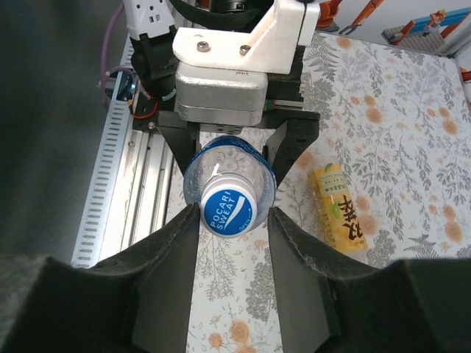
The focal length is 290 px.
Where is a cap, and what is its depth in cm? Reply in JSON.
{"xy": [228, 205], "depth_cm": 14.6}
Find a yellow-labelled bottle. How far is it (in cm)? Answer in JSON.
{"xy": [344, 235], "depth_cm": 48.0}
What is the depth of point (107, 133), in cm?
52.9
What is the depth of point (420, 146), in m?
0.65
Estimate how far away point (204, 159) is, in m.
0.18
